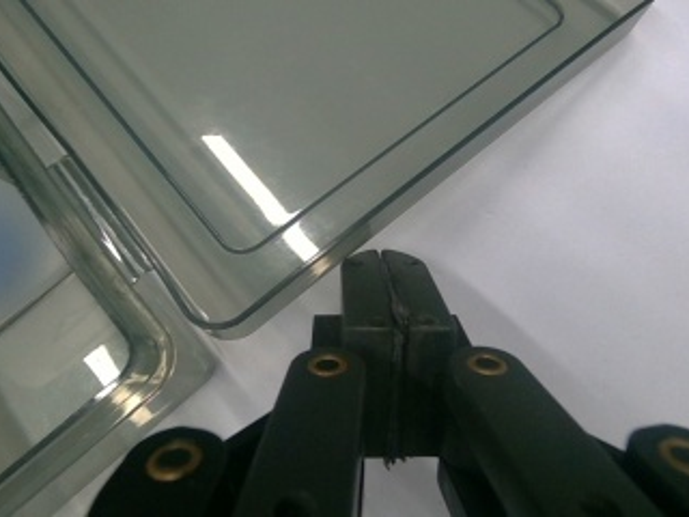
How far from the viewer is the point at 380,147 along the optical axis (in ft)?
0.408

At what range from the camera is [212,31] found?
0.140 meters

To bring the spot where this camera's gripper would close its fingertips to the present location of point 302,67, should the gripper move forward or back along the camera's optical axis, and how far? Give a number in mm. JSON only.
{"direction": "forward", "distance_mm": 21}

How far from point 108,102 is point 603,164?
0.445 feet

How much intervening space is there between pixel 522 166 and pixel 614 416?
2.45 inches

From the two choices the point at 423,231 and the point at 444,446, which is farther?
the point at 423,231

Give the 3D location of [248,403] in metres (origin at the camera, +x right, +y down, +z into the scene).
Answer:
(-0.023, 0.034, 0.110)

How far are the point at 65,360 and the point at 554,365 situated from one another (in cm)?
11.8

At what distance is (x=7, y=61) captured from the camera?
0.459 ft

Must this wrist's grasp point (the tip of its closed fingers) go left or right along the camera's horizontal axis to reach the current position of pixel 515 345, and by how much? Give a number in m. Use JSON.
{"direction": "right", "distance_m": 0.032}

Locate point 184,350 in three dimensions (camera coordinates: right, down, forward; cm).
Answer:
(-3.9, 2.2, 11.3)

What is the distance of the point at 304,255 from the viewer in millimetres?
116

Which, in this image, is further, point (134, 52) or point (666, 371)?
point (134, 52)

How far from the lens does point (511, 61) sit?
12.8 centimetres

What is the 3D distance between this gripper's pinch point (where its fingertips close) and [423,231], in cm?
1.9

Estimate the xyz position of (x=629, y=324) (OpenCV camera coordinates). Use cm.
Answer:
(6.5, 1.5, 10.7)

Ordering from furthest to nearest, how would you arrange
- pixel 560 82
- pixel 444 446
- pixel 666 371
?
pixel 560 82, pixel 666 371, pixel 444 446

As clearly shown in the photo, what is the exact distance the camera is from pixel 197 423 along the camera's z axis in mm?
110

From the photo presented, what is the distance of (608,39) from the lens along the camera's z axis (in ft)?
0.409

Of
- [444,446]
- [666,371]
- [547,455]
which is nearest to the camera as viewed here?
[547,455]

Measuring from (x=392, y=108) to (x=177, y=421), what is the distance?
9.7cm

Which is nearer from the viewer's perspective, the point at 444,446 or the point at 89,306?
the point at 444,446

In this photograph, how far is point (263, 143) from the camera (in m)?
0.128

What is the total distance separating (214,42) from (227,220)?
58 mm

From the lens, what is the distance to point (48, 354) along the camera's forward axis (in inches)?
4.60

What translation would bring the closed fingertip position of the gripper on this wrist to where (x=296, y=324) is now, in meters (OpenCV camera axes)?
(-0.019, 0.010, 0.002)

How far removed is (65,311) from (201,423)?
4.7 cm
